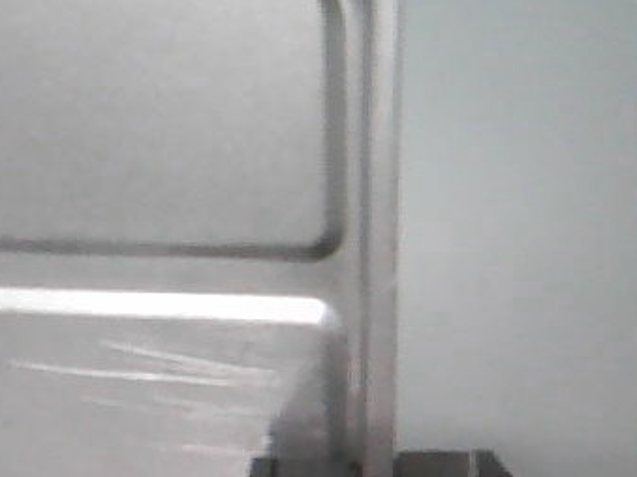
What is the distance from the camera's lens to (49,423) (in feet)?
0.433

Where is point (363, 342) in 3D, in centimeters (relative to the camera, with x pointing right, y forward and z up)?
(0.6, 11.7, -1.3)

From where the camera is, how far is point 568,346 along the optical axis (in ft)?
3.067

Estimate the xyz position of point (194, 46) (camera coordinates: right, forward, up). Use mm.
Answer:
(-15, 113, 23)

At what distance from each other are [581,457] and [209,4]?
3.006 feet

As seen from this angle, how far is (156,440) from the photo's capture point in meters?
0.129

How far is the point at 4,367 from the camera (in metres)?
0.131

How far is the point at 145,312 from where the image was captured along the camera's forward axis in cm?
12.4

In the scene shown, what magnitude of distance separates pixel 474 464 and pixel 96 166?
0.059 m

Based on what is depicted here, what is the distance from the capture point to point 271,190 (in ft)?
0.378

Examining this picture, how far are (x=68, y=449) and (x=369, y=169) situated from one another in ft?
0.197

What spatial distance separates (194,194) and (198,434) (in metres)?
0.034

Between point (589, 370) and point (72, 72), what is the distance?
88.3cm

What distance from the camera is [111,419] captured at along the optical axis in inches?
5.12

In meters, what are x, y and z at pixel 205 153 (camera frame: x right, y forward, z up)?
(-0.014, 0.115, 0.011)

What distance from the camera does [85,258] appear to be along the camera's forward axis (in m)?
0.124

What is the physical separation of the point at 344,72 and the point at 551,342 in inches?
34.30

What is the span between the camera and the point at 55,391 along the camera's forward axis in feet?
0.428
